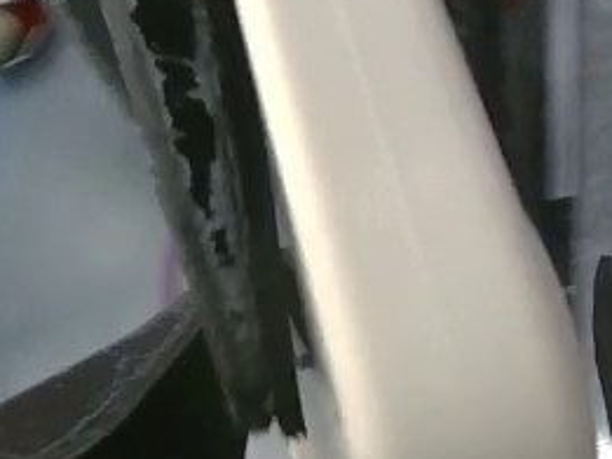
### From where this photo was taken, how far away is the phone near <402, 225> (centimeters)? Just the number.
4.6

### I need to know which of the spot at <52, 293> and the spot at <57, 448> is farther from the camera.
spot at <52, 293>

### Find how much deeper the spot at <22, 211> is than the spot at <191, 242> in this image. Report lengths in centimeters. Just the number.
60.0

### Estimate the camera's range to the spot at <245, 289>. Report lengths in centimeters. Just the number.
6.9

### please estimate depth for the spot at <134, 436>
Report lengths in centimeters. Just the number.
9.0

### Where along the depth axis is the spot at <390, 195>, counting from the camera (centimeters)? Just the number.
4.6

### Using depth, how far is the phone near <402, 225> from the spot at <191, 242> (centimeters)? Just the number.
2.5

